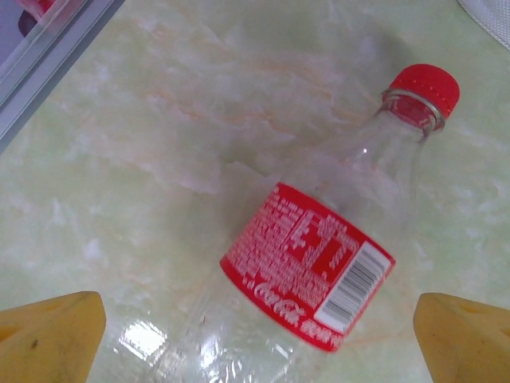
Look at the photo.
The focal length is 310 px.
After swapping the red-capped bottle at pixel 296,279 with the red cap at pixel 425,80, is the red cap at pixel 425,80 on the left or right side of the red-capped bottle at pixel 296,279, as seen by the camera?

left

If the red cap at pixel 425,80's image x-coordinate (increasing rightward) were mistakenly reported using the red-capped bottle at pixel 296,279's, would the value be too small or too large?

too small

